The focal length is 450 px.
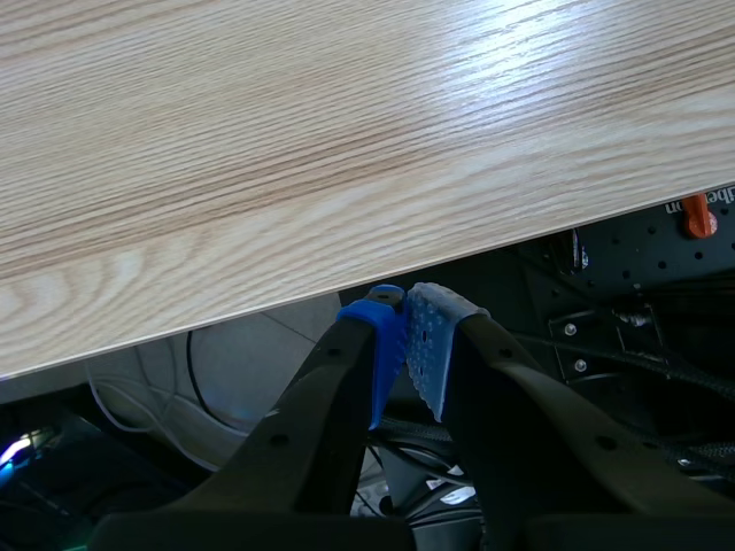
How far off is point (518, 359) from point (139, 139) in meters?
0.160

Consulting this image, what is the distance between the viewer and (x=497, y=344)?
0.092 meters

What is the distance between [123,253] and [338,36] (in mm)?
114

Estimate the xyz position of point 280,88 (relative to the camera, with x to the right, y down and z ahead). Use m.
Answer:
(-0.034, -0.073, 0.168)

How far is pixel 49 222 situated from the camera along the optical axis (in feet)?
0.562

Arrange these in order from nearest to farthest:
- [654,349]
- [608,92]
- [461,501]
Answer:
[608,92], [654,349], [461,501]

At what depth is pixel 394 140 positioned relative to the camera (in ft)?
0.539

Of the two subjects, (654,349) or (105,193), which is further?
(654,349)

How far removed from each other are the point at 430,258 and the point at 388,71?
7.1 centimetres

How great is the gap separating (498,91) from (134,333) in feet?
0.527

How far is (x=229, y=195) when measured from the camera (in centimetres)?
16.7

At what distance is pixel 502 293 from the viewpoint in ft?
1.230

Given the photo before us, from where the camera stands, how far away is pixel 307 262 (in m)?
0.164

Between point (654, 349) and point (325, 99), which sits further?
point (654, 349)

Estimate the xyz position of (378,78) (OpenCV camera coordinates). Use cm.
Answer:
(0.3, -7.6, 16.6)

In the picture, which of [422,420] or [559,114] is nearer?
[559,114]

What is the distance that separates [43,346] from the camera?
0.553ft

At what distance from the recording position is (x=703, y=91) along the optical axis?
0.158 m

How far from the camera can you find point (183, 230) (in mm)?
168

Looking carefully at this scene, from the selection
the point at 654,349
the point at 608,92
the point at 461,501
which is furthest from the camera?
the point at 461,501

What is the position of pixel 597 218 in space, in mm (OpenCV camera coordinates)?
(81, -24, 160)

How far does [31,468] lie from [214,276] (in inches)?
34.64

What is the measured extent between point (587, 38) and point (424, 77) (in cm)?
6.0
